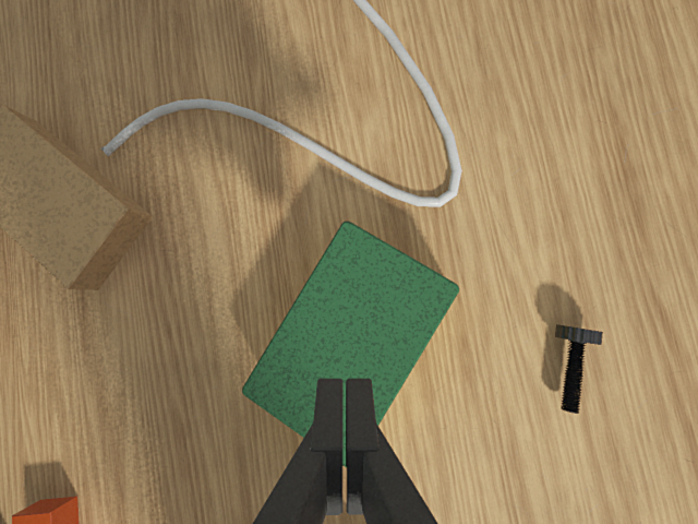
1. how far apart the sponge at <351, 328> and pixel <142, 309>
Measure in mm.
The distance is about 132 mm.
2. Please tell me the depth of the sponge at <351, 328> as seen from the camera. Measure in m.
About 0.176 m.
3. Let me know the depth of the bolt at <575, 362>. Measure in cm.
That's 18.3 cm.
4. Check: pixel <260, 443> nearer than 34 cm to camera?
Yes
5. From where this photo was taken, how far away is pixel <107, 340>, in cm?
I'd estimate 23.0 cm.
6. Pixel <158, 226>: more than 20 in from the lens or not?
No
